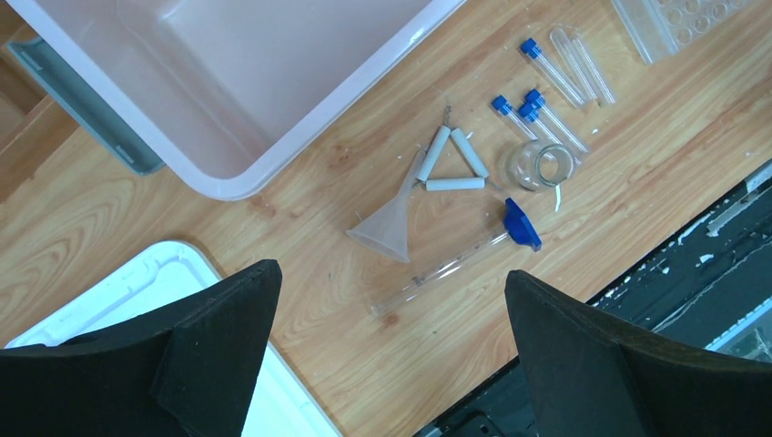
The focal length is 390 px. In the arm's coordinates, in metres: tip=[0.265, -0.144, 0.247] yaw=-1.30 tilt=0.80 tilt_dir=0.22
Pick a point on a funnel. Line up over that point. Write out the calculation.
Funnel: pixel (379, 232)
Going straight down, the gripper lands at: (383, 225)
Gap right in the image ≈ -0.003 m
Gap up in the image ≈ -0.006 m
Image right, in the arm's axes = (cos(yaw), sin(yaw)) = (cos(-1.30), sin(-1.30)) = (0.267, -0.964)
Image up, in the arm's axes = (-sin(yaw), cos(yaw)) = (0.964, 0.267)
Move = gap right * image right + gap up * image up = -0.003 * (0.267, -0.964) + (-0.006) * (0.964, 0.267) = (-0.007, 0.001) m
Goal = tip + move = (0.265, -0.144) + (-0.007, 0.001) = (0.258, -0.143) m
Distance to move = sqrt((-0.007)^2 + 0.001^2) = 0.007 m
Lined up before moving (within 0.02 m)? 0.007 < 0.02, so yes
